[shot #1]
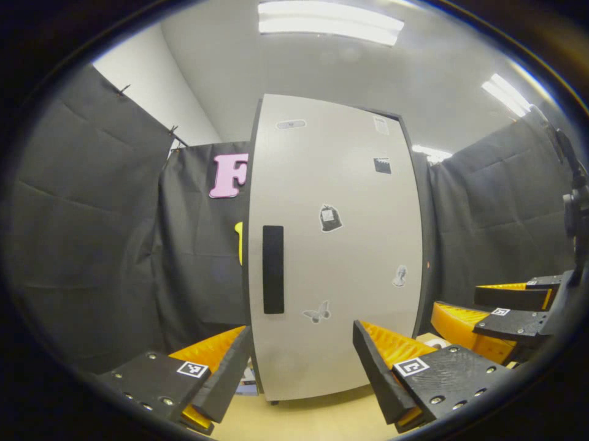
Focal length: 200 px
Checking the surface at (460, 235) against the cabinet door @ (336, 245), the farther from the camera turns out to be the surface at (460, 235).
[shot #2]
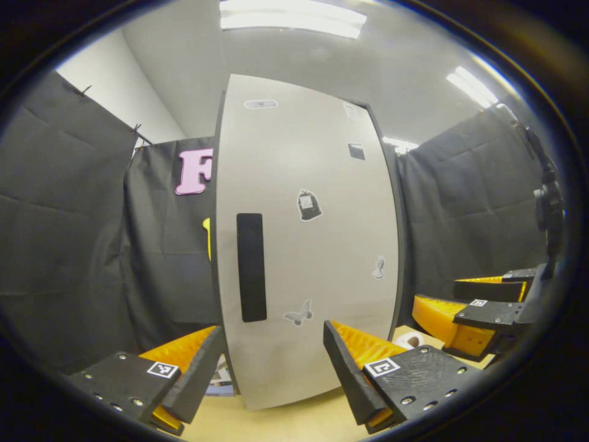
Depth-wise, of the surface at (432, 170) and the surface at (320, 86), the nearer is the surface at (432, 170).
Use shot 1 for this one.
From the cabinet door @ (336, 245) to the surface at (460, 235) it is ninety-two centimetres.
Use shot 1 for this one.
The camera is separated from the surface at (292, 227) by thirty-four centimetres.
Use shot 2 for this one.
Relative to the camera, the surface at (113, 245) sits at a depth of sixty-nine centimetres.
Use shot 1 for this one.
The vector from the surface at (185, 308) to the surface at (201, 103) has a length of two hundred eighty-eight centimetres.
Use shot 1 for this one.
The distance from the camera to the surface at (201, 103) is two hundred twelve centimetres.
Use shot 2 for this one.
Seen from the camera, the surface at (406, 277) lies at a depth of eighty-seven centimetres.
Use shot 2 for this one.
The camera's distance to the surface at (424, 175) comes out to ninety-eight centimetres.
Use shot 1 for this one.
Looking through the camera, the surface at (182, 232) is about ninety-six centimetres away.
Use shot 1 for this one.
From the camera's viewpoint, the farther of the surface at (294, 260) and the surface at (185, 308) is the surface at (185, 308).
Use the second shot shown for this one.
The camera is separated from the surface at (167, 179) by ninety-seven centimetres.
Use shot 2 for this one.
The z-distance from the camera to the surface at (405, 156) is one hundred sixteen centimetres.
